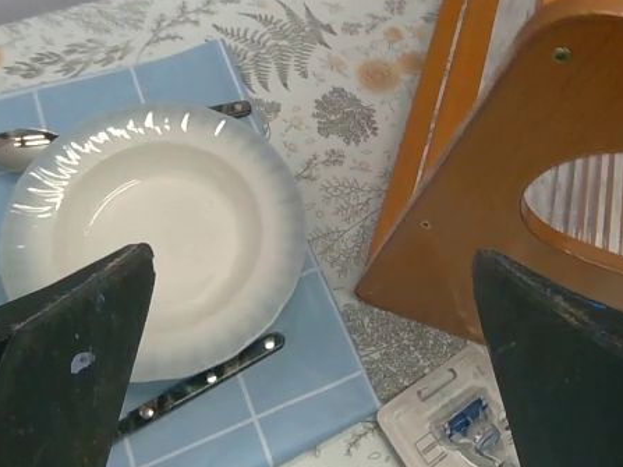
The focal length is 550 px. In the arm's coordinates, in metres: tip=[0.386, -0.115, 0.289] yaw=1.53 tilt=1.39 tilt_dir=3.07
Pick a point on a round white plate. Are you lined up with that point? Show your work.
Round white plate: at (183, 180)
Where the gripper would land if lowered vertically: (260, 401)
Gap right in the image ≈ -0.071 m
Gap up in the image ≈ 0.160 m
Image right, in the arm's axes = (cos(yaw), sin(yaw)) = (cos(1.53), sin(1.53)) = (0.041, 0.999)
Image up, in the arm's axes = (-sin(yaw), cos(yaw)) = (-0.999, 0.041)
Move = gap right · image right + gap up · image up = -0.071 · (0.041, 0.999) + 0.160 · (-0.999, 0.041) = (-0.163, -0.064) m
Target = tip + move = (0.386, -0.115) + (-0.163, -0.064) = (0.223, -0.179) m
Length of the move = √((-0.163)² + (-0.064)²) = 0.175 m
Lined up (within 0.02 m)? 0.175 ≥ 0.02, so no
